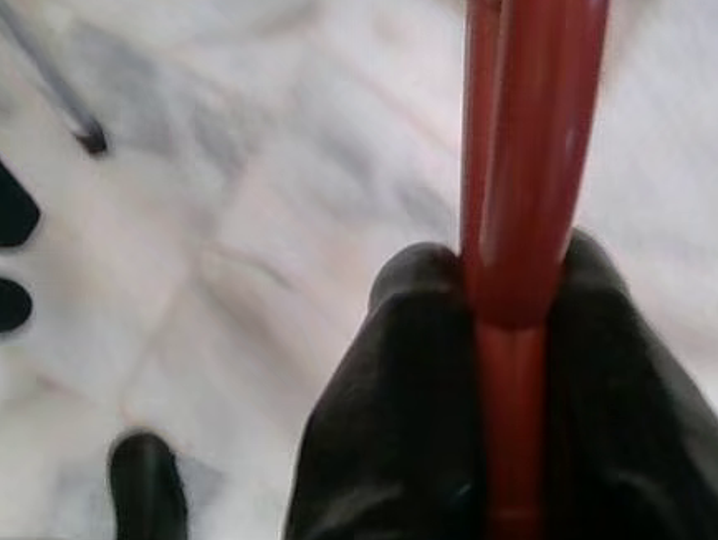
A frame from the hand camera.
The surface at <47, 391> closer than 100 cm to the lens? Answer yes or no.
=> yes
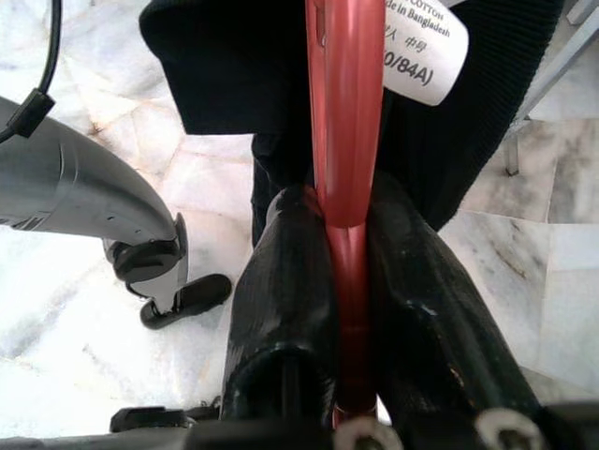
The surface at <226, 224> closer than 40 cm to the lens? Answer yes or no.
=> no
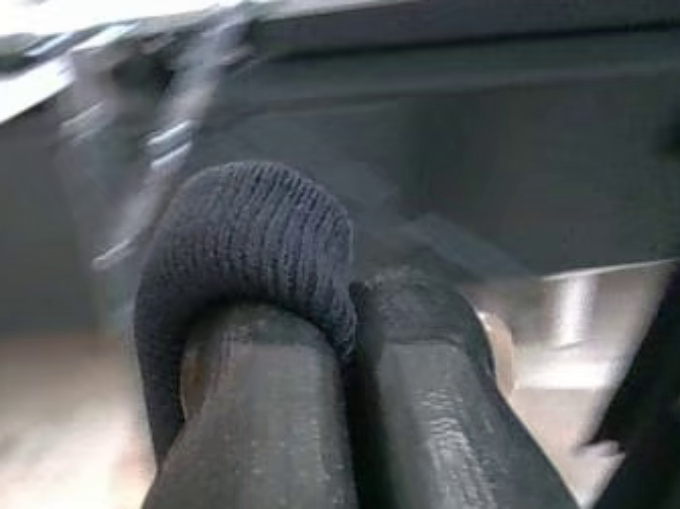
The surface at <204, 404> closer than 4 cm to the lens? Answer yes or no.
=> no
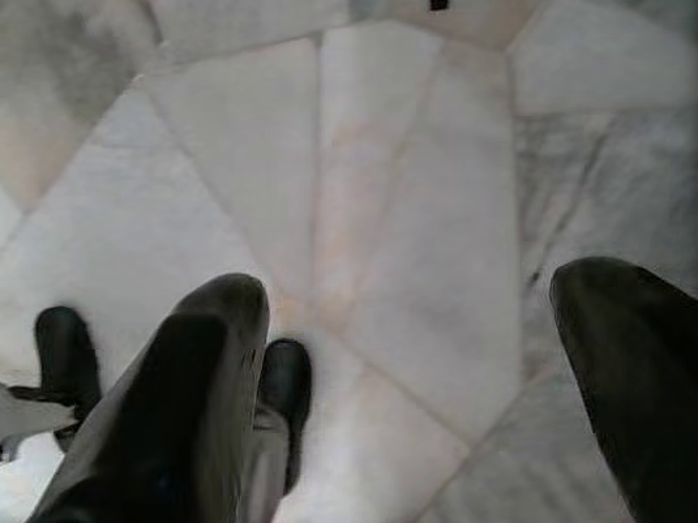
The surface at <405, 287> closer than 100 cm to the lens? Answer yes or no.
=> yes
